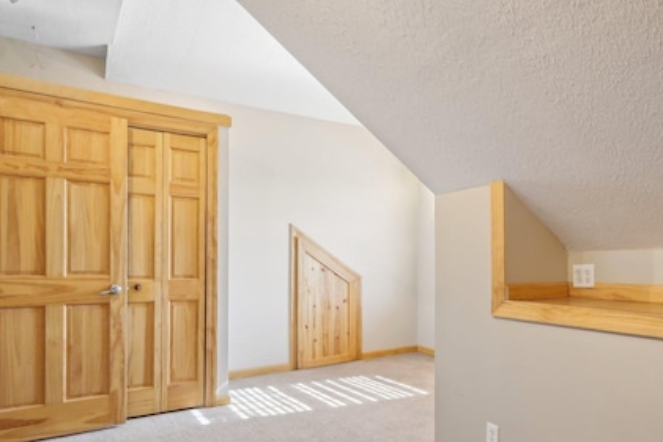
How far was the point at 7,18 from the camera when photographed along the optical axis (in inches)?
136

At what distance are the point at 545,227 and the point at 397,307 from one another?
3378 millimetres

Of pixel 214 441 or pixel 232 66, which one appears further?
pixel 232 66

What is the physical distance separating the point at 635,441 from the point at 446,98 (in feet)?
4.80

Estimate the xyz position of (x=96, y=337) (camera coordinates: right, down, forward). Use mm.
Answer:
(-1471, 753, 3102)

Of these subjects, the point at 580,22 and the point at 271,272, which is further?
the point at 271,272

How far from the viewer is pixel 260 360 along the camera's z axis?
4540 mm

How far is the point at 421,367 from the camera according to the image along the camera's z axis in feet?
15.3

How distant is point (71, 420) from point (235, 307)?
1.69 m

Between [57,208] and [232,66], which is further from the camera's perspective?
[232,66]

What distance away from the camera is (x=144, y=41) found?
3.56 m

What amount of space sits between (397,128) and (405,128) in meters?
0.05

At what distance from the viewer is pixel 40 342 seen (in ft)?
9.70

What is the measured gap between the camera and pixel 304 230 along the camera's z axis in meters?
4.93

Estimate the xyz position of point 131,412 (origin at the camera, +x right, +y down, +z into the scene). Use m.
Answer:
(-1.34, 1.31, 3.23)

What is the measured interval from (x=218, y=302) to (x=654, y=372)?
2852 mm

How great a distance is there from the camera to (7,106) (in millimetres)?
3000

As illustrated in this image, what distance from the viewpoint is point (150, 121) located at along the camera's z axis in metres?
3.40

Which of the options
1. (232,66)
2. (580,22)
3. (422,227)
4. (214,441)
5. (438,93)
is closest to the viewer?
(580,22)

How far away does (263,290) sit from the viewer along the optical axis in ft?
15.2

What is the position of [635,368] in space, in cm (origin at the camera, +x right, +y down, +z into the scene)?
(110, 53, 153)

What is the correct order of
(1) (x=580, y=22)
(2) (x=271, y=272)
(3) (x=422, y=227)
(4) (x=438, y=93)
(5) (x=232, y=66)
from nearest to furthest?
(1) (x=580, y=22) < (4) (x=438, y=93) < (5) (x=232, y=66) < (2) (x=271, y=272) < (3) (x=422, y=227)

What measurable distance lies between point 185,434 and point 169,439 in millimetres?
100
